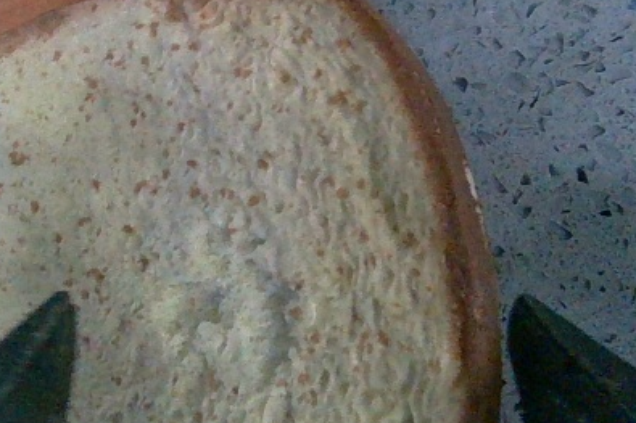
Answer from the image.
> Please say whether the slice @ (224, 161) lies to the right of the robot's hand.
No
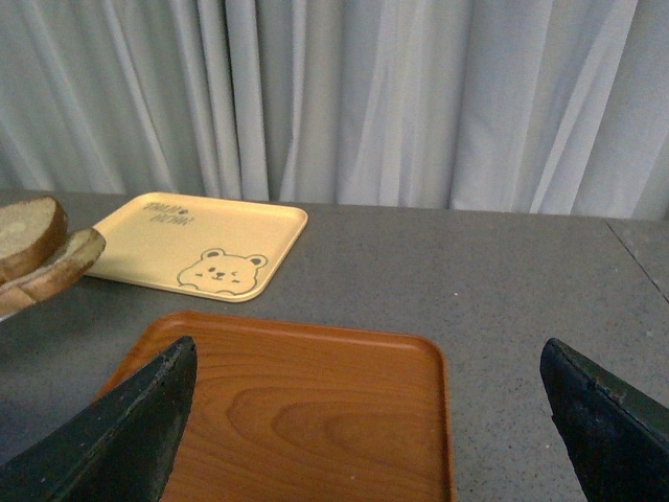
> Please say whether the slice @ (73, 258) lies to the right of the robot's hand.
No
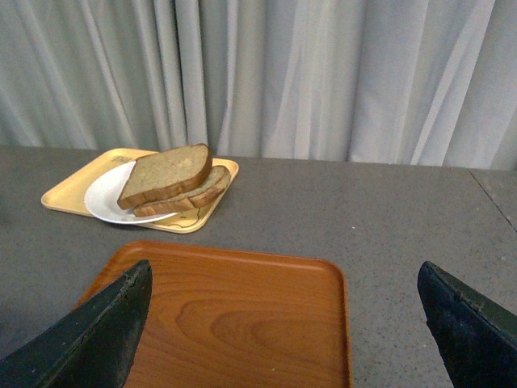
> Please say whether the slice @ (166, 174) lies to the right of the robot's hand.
No
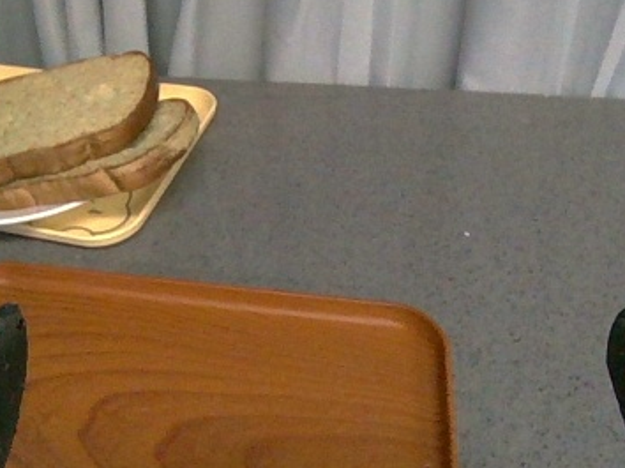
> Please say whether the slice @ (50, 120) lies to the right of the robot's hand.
No
